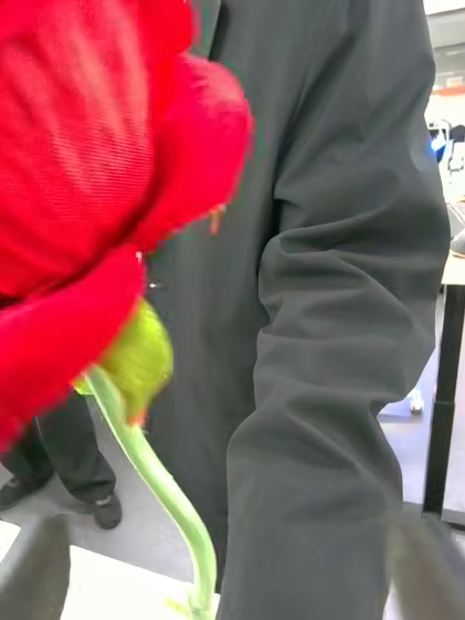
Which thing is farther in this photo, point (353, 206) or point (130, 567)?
point (130, 567)

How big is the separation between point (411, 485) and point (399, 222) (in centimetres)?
153.0

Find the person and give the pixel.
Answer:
(327,289)

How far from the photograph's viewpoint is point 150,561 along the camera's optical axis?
1478mm

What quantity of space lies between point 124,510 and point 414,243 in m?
1.72

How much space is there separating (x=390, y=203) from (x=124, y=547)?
1.62 m

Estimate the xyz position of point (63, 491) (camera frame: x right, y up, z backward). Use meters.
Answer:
(-0.710, -0.762, -1.790)

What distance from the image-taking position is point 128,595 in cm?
49.1

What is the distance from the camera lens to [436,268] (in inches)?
13.16

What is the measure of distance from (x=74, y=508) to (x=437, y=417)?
1396mm

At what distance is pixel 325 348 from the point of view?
30.5 cm

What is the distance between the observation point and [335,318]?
31.6 cm

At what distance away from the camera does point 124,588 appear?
501 mm

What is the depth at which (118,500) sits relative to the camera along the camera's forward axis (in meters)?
1.71

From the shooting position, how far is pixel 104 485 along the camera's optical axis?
1670 millimetres

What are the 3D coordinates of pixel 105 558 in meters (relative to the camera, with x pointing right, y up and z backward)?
(-0.161, -0.315, -0.539)
